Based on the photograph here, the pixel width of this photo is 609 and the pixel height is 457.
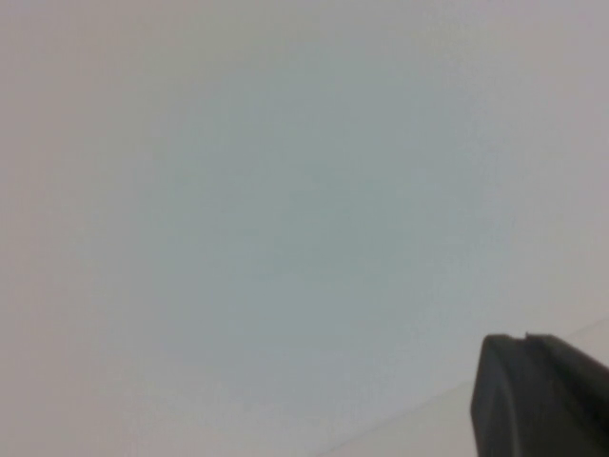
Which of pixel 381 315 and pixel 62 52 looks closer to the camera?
pixel 62 52

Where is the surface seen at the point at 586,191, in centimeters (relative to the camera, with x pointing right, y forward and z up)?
(26.9, 56.2, 4.1)

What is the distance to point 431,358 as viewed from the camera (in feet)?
1.93

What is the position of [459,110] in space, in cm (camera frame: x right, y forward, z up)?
(13.3, 50.7, 10.8)

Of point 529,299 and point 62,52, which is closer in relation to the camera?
point 62,52

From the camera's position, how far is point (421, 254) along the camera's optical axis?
548 millimetres

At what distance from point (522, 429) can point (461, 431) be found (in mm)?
491

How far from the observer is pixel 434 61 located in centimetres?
48.4

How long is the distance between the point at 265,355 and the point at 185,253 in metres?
0.13

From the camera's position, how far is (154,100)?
0.44 metres

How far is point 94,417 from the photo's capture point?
0.53 metres

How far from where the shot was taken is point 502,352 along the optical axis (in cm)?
10.6

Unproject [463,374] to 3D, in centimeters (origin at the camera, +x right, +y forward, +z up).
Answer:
(16.3, 60.3, -14.6)

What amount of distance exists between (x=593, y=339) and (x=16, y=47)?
57.6cm

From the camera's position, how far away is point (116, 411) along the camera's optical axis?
20.82 inches

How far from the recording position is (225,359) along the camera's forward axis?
537 mm

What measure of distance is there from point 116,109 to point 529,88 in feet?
1.14

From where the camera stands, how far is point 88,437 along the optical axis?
53.1 centimetres

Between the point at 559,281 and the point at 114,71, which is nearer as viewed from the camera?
the point at 114,71

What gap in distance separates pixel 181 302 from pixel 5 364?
0.502ft

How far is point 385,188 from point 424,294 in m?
0.12
